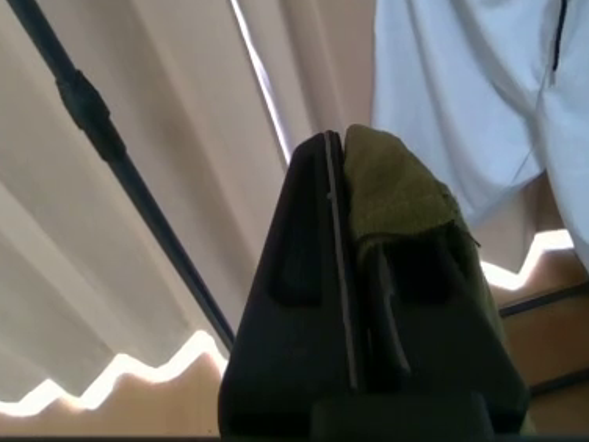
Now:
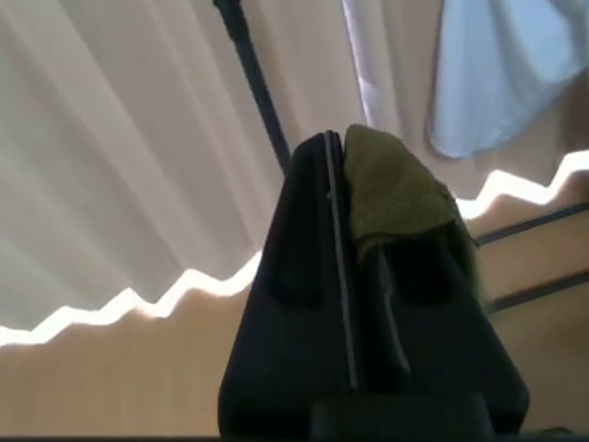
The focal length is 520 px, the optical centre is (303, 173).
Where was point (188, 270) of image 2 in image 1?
[121, 354]
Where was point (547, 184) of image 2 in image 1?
[517, 270]
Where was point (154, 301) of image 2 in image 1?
[78, 395]
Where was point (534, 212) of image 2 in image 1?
[503, 299]
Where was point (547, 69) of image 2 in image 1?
[497, 171]
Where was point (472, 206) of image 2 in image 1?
hidden
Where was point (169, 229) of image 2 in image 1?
[93, 317]
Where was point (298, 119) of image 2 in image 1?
[229, 205]
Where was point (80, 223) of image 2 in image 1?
out of view
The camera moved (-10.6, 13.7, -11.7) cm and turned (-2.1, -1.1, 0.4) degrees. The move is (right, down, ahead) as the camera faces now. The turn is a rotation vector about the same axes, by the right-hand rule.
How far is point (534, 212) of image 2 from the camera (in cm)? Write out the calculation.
Same point in image 1: (503, 299)
Lens distortion: small
With the camera's turn undone = (503, 299) rotated by (2.1, 1.1, -0.4) degrees = (514, 278)
Parallax in y = 278 - 212 = 66 px
Pixels from centre = 278 - 173 = 105 px
Depth = (focal length * move down - pixels from centre * move ahead) / parallax = (520 * 13.7 - 105 * (-11.7)) / 66 = (7124 - (-1228.5)) / 66 = 8352.5 / 66 = 126.6 cm
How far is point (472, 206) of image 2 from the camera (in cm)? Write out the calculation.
Same point in image 1: hidden, so can't triangulate
Depth ≈ 129.7 cm
